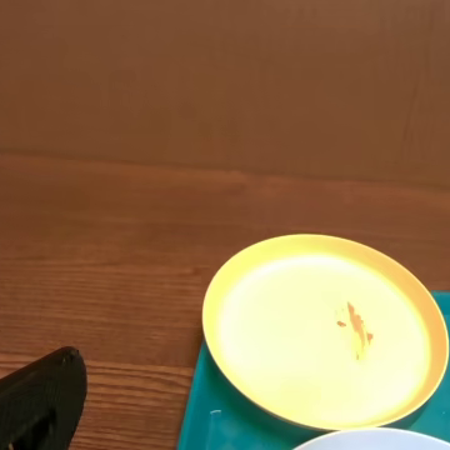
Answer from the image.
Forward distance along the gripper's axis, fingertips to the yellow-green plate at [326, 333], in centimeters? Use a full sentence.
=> Moving straight along its axis, the tool tip reaches the level of the yellow-green plate at [326, 333] after 17.7 centimeters.
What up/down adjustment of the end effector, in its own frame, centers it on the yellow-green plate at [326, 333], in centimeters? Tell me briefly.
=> It's 14.2 centimeters down.
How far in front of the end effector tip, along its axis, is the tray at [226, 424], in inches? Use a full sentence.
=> Looking down the gripper's axis, the fingertips are behind the tray at [226, 424] by 4.1 inches.
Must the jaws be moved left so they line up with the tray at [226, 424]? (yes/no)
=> Yes.
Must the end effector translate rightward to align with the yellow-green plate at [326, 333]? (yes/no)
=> Yes.
